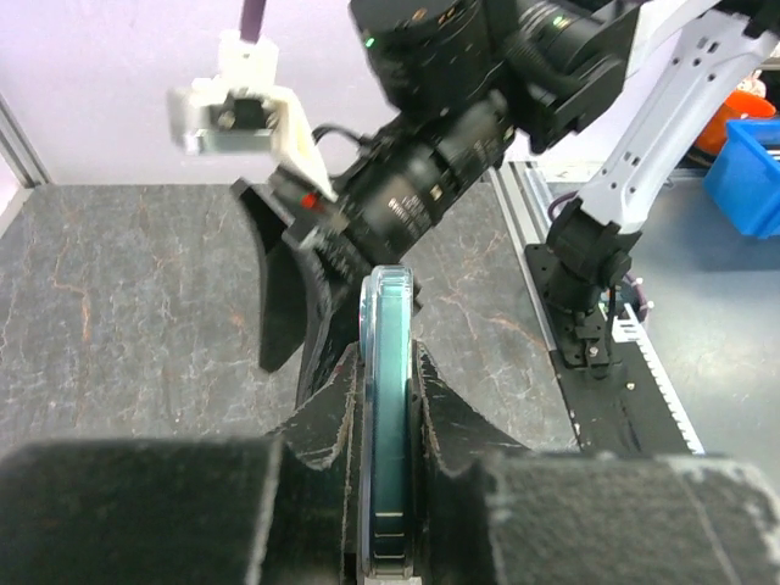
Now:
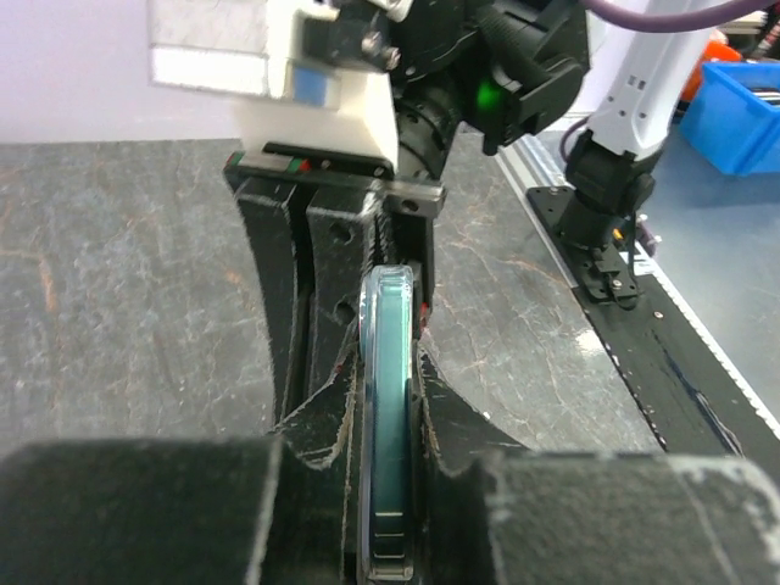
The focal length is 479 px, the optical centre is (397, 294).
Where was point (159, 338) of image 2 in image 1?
[166, 372]
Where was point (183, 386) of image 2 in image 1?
[178, 418]
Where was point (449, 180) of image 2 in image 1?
[451, 232]
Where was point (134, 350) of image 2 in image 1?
[145, 381]
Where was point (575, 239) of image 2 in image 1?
[560, 302]
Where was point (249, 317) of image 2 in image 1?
[244, 359]
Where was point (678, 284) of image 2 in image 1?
[662, 354]
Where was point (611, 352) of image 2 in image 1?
[574, 420]
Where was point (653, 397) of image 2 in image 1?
hidden
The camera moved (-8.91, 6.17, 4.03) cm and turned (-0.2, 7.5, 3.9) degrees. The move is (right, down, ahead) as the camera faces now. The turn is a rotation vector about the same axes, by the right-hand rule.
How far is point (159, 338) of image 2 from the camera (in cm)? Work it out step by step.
Same point in image 1: (166, 372)
Lens distortion: small
Without the rotation = (166, 372) rotated by (0.2, -7.5, -3.9) degrees = (90, 395)
Shift in x = 90 - 159 = -69 px
Pixels from centre = 90 - 397 = -307 px
Depth = (focal length × move right - pixels from centre × move ahead) / shift = (479 × (-8.91) - (-307) × 4.03) / (-69) = (-4267.89 - (-1237.21)) / (-69) = -3030.68 / (-69) = 43.9 cm
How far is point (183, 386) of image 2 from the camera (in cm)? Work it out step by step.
Same point in image 1: (178, 418)
Lens distortion: small
Without the rotation = (178, 418) rotated by (0.2, -7.5, -3.9) degrees = (107, 443)
Shift in x = 107 - 183 = -76 px
Pixels from centre = 107 - 397 = -290 px
Depth = (focal length × move right - pixels from centre × move ahead) / shift = (479 × (-8.91) - (-290) × 4.03) / (-76) = (-4267.89 - (-1168.7)) / (-76) = -3099.19 / (-76) = 40.8 cm
